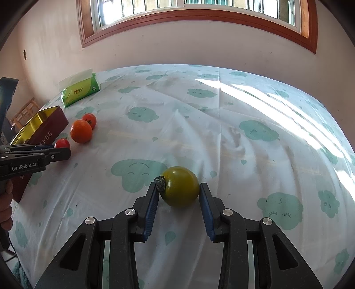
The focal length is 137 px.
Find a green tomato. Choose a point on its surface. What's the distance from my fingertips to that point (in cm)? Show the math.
Where the fingertips would meet: pixel (179, 188), depth ~ 12.9 cm
Green tomato: pixel (180, 186), depth ~ 10.5 cm
Forward = object depth - fingertip depth = 10.5 - 12.9 = -2.4 cm
Right of the fingertips ~ 0.1 cm
Down from the fingertips ~ -0.8 cm
Total distance = sqrt(forward**2 + right**2 + down**2) = sqrt((-2.4)**2 + 0.1**2 + (-0.8)**2) = 2.5 cm
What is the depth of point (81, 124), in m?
0.171
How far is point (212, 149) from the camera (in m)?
0.165
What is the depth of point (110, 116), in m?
0.234
